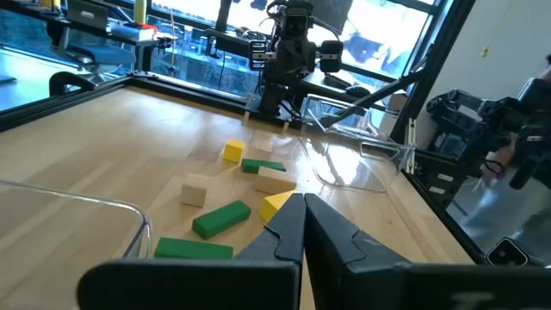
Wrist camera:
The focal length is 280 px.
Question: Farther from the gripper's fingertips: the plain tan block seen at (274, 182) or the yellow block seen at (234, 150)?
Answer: yellow block

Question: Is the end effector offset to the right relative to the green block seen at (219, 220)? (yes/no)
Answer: yes

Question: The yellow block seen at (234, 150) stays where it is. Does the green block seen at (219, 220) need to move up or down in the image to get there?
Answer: up

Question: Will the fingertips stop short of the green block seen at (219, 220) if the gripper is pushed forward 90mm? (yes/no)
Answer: yes

